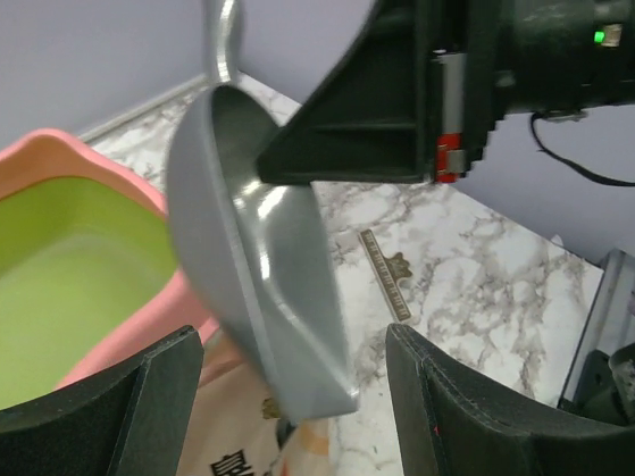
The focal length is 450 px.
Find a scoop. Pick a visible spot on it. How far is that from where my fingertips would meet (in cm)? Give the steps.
Where the fingertips would meet: pixel (292, 334), depth ≈ 14.9 cm
Scoop: pixel (250, 238), depth ≈ 20.8 cm
Forward = object depth - fingertip depth = 20.8 - 14.9 = 5.9 cm
Right of the fingertips ≈ -2.3 cm
Down from the fingertips ≈ -3.7 cm
Distance = √(forward² + right² + down²) = √(5.9² + (-2.3)² + (-3.7)²) = 7.3 cm
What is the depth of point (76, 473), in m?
0.07
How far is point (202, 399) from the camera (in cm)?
20.1
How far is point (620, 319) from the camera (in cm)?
59.5
